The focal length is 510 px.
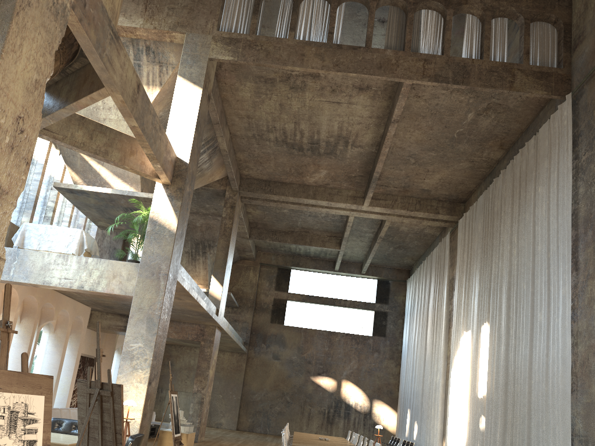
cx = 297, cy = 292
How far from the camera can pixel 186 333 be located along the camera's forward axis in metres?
17.3

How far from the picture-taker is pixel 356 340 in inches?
1054

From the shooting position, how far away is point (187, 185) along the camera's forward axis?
10.8m

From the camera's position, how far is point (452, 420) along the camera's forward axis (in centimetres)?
1610

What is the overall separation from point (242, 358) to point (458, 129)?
53.7ft

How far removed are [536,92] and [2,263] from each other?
1122 centimetres

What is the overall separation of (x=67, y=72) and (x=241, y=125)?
7.20 metres

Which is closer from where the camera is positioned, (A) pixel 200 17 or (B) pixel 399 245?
(A) pixel 200 17

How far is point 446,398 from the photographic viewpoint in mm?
17680

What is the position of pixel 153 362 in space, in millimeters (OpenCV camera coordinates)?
(-2801, 1365, 9945)

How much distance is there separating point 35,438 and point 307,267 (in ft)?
79.3

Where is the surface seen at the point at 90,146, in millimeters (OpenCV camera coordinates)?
(-3905, -2761, 9653)

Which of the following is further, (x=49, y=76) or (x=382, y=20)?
(x=382, y=20)

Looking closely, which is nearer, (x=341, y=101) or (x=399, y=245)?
(x=341, y=101)

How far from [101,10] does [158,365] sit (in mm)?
6345

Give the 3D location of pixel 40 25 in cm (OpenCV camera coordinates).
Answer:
(-195, -203, 389)

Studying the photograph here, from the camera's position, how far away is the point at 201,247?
23.4 metres

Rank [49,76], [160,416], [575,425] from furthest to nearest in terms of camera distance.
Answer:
[160,416]
[575,425]
[49,76]

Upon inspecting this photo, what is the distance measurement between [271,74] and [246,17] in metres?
1.34

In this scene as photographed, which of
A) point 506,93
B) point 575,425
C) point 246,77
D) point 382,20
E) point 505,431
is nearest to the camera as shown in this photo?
point 575,425

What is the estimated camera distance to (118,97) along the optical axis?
7.65 metres

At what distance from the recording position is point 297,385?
2627 centimetres

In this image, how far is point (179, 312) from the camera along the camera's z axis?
15.4 meters
